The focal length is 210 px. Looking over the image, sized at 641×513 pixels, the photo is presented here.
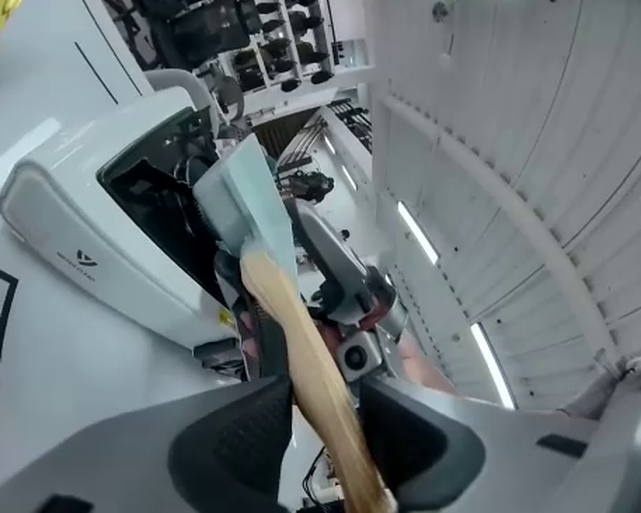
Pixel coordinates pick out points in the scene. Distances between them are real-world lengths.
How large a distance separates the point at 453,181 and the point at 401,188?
5.161 feet

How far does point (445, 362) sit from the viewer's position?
13.131 ft

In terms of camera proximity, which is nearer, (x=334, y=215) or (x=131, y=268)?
(x=131, y=268)

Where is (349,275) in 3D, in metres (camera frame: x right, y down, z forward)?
(0.024, 0.015, 0.169)

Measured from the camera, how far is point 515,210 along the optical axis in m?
1.52

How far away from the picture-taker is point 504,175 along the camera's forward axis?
1664mm

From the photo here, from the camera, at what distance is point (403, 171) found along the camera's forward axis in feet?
12.19

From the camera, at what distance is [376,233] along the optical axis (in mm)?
4978

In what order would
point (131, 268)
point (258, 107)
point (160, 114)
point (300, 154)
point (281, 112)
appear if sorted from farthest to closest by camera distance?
point (300, 154) → point (281, 112) → point (258, 107) → point (160, 114) → point (131, 268)

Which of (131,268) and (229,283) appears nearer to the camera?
(131,268)

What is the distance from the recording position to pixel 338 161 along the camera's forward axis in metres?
5.61

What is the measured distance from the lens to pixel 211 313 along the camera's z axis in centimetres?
16.4

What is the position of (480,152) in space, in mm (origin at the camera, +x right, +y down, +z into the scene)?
(1694, -1160, 1860)

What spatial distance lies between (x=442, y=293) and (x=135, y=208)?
13.787 feet

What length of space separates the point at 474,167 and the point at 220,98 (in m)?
2.88

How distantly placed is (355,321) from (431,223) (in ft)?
12.37

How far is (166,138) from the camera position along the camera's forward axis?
164 millimetres

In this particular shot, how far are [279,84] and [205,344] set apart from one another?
338.8 centimetres

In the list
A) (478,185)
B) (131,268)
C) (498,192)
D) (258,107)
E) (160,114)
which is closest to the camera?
(131,268)

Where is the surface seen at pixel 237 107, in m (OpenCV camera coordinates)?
(-1.000, -1.846, 2.255)

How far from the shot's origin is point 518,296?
182.1 centimetres

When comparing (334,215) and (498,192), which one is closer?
(498,192)

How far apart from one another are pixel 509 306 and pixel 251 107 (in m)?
4.28
